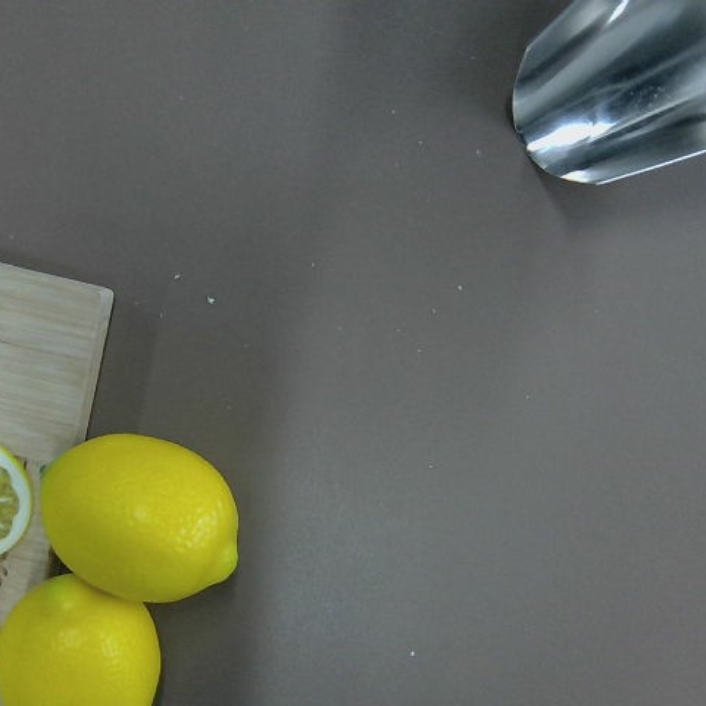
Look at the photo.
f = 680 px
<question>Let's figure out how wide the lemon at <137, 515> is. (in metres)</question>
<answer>about 0.081 m</answer>
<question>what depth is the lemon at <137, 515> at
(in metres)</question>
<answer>about 0.270 m</answer>
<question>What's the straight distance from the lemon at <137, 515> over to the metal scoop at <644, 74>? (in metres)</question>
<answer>about 0.281 m</answer>
